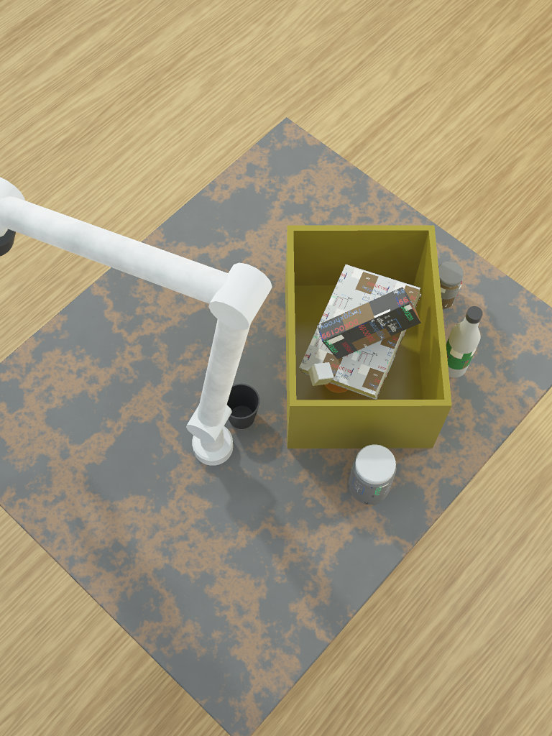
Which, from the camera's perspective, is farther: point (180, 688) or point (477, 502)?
point (477, 502)

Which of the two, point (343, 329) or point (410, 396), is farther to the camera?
point (410, 396)

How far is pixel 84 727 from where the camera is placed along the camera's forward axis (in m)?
2.534

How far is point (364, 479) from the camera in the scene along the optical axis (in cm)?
174.7

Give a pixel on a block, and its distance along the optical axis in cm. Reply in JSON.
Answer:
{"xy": [320, 374], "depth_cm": 178.3}

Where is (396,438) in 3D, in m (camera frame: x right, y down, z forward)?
(0.242, 0.142, 1.861)

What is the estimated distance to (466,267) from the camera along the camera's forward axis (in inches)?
82.68

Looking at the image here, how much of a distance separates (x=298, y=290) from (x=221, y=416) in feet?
1.552

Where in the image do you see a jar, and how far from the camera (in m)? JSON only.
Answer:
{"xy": [450, 282], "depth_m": 1.958}

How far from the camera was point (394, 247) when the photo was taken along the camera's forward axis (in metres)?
1.936

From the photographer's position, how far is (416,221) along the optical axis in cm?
215.3

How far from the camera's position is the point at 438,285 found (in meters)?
1.824

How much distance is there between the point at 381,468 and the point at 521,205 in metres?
1.858

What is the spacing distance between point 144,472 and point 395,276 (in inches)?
27.22

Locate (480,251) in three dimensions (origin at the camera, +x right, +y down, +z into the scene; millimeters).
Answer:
(710, -406, 3214)

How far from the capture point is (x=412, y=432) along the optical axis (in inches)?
72.05

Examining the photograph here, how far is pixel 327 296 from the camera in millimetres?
2061

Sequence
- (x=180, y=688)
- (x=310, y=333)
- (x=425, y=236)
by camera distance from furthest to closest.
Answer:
(x=180, y=688) > (x=310, y=333) > (x=425, y=236)

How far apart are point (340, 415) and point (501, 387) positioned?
425 mm
